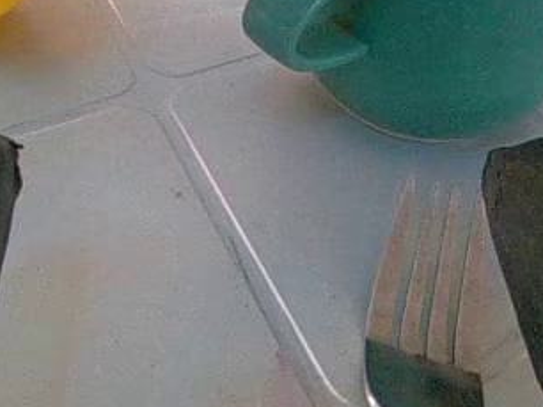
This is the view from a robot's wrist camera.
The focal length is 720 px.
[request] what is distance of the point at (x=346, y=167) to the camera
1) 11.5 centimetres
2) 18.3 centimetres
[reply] 2
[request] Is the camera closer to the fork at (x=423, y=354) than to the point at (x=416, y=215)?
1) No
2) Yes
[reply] 2
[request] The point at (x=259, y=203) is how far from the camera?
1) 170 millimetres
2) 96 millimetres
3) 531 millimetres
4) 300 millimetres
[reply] 1
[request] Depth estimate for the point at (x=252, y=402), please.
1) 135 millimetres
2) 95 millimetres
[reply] 1
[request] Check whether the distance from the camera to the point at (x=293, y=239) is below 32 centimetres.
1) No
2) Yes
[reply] 2
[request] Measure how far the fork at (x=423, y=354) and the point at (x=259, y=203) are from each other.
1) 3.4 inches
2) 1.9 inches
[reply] 2
